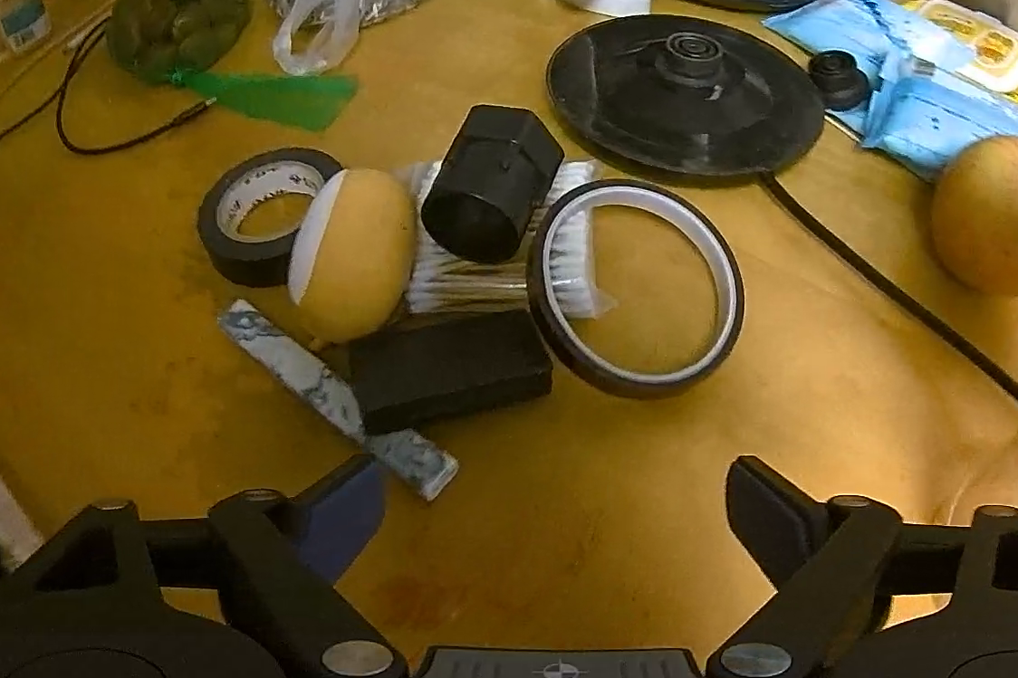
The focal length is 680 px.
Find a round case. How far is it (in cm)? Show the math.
Location: (358, 255)
Opposite edges: (294, 241), (412, 271)
Apparent size = √((412 − 294)² + (271 − 241)²) = 122 px
Actual size ≈ 4.4 cm
Depth = focal length × actual size / apparent size = 680 × 4.4 / 122 = 24.5 cm
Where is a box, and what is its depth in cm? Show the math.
Location: (450, 370)
Opposite edges: (352, 389), (542, 343)
Apparent size = √((542 − 352)² + (389 − 343)²) = 195 px
Actual size ≈ 6.9 cm
Depth = focal length × actual size / apparent size = 680 × 6.9 / 195 = 24.1 cm
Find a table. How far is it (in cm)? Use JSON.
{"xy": [68, 323], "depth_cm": 26.0}
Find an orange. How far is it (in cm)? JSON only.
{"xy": [1010, 214], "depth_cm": 23.7}
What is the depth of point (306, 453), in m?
0.230
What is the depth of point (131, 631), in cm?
5.4
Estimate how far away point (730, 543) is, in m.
0.213
